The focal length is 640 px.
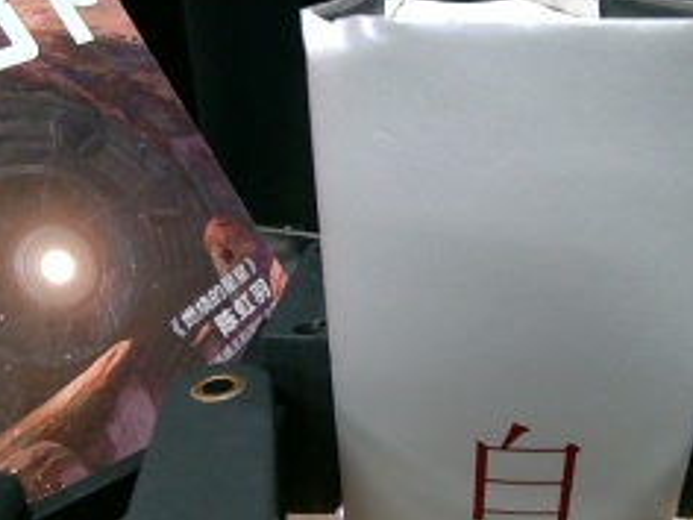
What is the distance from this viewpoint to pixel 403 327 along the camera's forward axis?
2.42 inches

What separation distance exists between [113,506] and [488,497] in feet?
0.132

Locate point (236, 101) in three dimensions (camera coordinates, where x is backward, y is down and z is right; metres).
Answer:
(-1.450, -0.350, -0.236)

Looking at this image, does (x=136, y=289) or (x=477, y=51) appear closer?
(x=477, y=51)

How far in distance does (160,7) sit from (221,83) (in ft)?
0.886

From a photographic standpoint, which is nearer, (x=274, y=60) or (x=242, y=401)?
(x=242, y=401)

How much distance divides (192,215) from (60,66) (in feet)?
0.175

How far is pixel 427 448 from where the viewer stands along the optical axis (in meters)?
0.067

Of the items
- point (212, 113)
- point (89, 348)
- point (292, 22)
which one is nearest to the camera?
point (89, 348)

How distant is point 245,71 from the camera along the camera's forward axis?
140.0 centimetres

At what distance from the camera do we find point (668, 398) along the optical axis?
61mm

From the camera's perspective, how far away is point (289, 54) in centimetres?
135.1

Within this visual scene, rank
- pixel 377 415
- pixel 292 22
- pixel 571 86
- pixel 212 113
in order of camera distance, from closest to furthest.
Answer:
pixel 571 86
pixel 377 415
pixel 292 22
pixel 212 113

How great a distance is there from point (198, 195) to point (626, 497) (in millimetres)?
166

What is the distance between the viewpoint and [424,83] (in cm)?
5.1

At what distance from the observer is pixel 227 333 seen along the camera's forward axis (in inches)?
8.25

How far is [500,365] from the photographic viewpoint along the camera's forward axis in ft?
0.199

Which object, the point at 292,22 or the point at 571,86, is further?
the point at 292,22

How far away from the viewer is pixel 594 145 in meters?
0.050

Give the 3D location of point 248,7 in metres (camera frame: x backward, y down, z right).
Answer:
(-1.321, -0.509, -0.193)

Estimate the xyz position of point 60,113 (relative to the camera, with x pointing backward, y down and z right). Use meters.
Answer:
(-0.179, -0.039, -0.074)

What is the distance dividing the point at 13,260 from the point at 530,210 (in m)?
0.149

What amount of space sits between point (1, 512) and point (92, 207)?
133 mm
